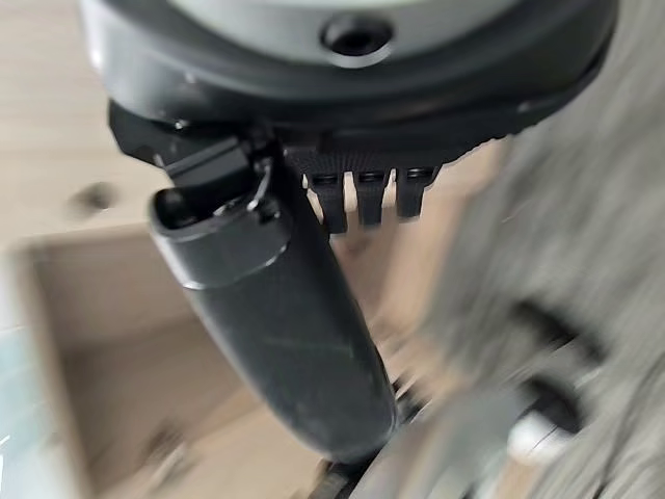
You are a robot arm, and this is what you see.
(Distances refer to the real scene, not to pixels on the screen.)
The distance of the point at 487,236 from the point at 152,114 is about 77.5 cm.
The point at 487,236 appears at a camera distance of 72.3 cm.
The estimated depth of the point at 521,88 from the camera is 4.8 cm.
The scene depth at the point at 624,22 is 51.2 cm.
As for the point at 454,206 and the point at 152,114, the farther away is the point at 454,206.
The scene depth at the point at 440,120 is 5.3 cm.
